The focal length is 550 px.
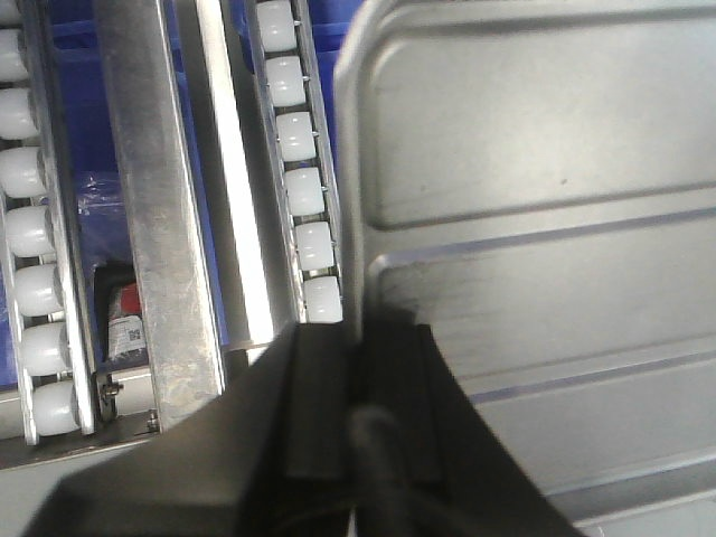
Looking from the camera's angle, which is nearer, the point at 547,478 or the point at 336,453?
the point at 336,453

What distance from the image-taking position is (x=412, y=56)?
0.097m

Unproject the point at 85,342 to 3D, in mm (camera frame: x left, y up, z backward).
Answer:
(161, -62, -347)

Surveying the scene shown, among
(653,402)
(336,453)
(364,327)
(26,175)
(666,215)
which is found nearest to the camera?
(336,453)

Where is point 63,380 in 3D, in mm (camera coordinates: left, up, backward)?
(175, -85, -347)

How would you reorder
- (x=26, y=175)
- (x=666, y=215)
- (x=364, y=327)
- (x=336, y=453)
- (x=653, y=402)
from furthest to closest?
(x=26, y=175) > (x=653, y=402) > (x=666, y=215) > (x=364, y=327) > (x=336, y=453)

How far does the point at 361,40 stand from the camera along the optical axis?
93mm

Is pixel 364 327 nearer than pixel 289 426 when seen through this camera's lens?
No

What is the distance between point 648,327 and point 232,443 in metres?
0.117

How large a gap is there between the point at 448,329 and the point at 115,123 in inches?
10.66

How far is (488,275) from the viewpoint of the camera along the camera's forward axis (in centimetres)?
12.2

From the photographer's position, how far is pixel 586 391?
145mm

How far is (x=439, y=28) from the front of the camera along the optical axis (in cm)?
9.5

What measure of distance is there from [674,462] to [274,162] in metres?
0.260

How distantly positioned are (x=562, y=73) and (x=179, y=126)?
0.886ft

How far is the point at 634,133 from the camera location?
0.117 meters

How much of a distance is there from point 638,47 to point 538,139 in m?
0.025

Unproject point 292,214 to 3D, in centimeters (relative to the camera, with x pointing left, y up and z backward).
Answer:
(3.2, 1.9, -34.1)

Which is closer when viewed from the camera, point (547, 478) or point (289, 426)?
point (289, 426)

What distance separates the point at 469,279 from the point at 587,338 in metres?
0.041

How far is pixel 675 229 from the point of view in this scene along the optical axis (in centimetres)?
13.1

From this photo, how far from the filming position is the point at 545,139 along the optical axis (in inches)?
4.43

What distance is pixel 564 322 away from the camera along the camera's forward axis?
0.135 metres
